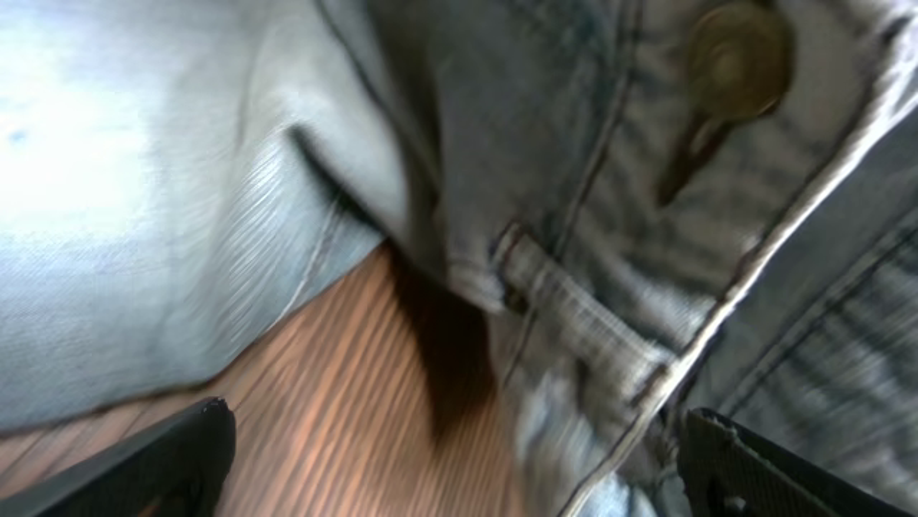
offset to the metal button, gripper frame (centimetres; use signs: + is right and up and forward)	[4.7, 7.1, 1.3]
the denim at pixel (479,117) side-to-side offset relative to the gripper (centimetres; count right as positive)	0.6
Up or down in image to aim the jaws at the denim at pixel (479,117)	up
